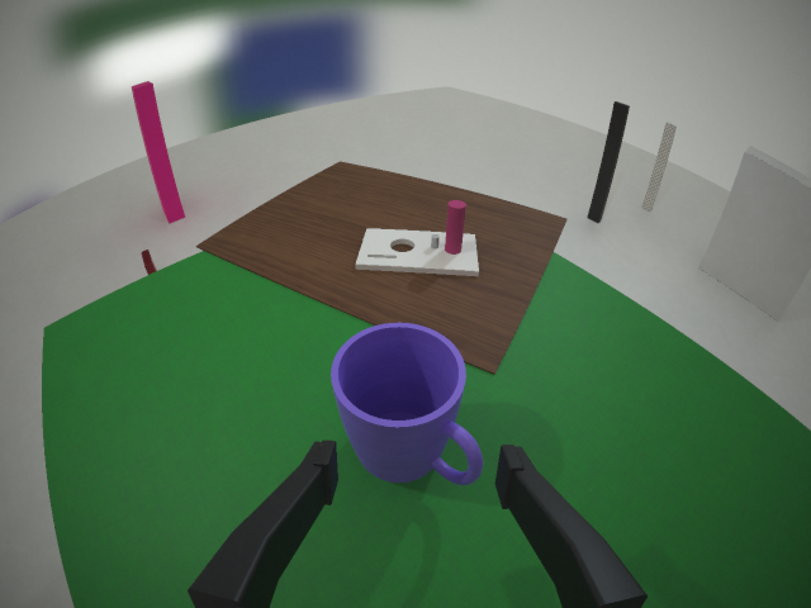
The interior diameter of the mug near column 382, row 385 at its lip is 79 mm.
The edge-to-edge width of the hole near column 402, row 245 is 33 mm.
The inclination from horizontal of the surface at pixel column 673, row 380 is 0°.
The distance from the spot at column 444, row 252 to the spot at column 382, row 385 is 253 mm.
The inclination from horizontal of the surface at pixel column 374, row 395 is 84°.
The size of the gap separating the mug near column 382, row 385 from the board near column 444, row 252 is 202 mm.
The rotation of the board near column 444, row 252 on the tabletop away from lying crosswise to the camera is 5°.
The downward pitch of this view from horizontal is 41°.
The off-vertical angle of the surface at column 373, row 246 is 90°.
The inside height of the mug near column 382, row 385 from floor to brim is 99 mm.
